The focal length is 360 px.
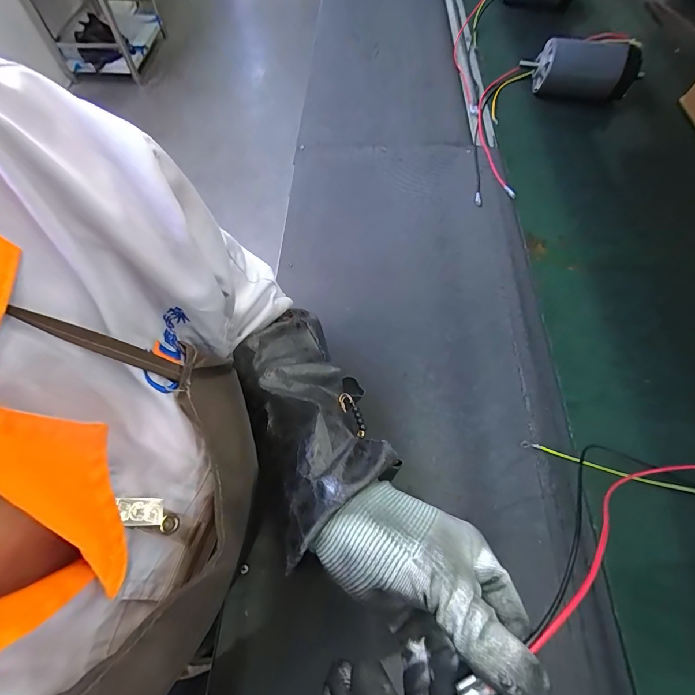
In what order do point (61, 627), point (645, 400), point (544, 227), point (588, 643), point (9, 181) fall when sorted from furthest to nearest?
point (544, 227), point (645, 400), point (588, 643), point (61, 627), point (9, 181)

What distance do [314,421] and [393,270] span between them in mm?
313

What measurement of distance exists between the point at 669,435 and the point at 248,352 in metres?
0.446

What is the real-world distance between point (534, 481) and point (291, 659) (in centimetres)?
27.4

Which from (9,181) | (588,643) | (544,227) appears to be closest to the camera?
(9,181)

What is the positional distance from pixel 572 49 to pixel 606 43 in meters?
0.059

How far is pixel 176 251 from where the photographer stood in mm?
186

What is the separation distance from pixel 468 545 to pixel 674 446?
0.327 m

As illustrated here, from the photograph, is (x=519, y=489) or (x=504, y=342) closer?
(x=519, y=489)

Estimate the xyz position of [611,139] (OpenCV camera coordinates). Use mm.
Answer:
(566, -446, 768)

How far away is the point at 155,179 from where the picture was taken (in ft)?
0.556

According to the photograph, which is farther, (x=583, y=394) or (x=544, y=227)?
(x=544, y=227)

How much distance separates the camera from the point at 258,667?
0.960 ft

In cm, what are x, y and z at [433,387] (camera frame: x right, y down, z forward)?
(9.8, 4.5, 40.8)

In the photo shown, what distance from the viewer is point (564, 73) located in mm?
698

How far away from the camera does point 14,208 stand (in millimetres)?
139

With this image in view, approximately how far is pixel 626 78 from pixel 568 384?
632 millimetres

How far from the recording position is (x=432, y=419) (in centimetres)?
39.2

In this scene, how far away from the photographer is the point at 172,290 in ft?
0.625

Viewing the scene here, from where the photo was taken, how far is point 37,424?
134mm

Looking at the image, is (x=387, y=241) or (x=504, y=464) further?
(x=387, y=241)

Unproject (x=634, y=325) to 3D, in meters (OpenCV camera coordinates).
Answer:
(0.376, -0.028, 0.471)

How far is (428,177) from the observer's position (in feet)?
1.923
